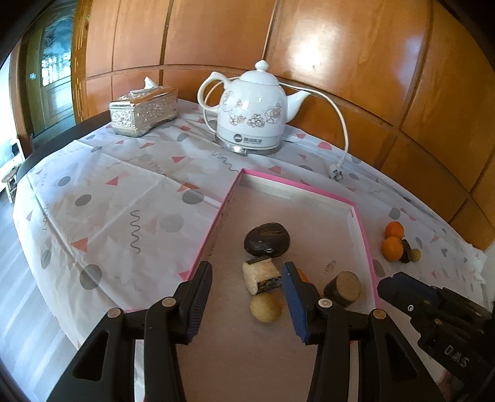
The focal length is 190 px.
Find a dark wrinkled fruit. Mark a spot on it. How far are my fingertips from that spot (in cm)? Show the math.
Where the fingertips would meet: at (245, 264), depth ≈ 13.1 cm
Dark wrinkled fruit: at (269, 239), depth ≈ 18.3 cm
Ahead = object depth − fingertip depth = 18.3 − 13.1 = 5.2 cm
Right of the fingertips ≈ 2.3 cm
Down from the fingertips ≈ -1.1 cm
Distance = √(ahead² + right² + down²) = √(5.2² + 2.3² + (-1.1)²) = 5.8 cm
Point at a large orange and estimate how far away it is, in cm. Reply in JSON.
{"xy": [392, 249], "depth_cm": 22.3}
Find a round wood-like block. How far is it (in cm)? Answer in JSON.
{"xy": [342, 289], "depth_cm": 15.8}
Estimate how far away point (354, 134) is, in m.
0.405
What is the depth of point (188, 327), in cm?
6.5
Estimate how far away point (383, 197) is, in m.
0.363
